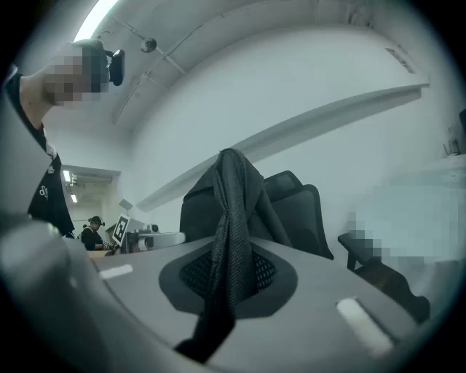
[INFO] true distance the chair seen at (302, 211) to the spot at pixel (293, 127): 66 cm.
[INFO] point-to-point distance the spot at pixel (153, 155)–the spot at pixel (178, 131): 59 cm.
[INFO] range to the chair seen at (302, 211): 67 cm.
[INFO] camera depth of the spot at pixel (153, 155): 133 cm.
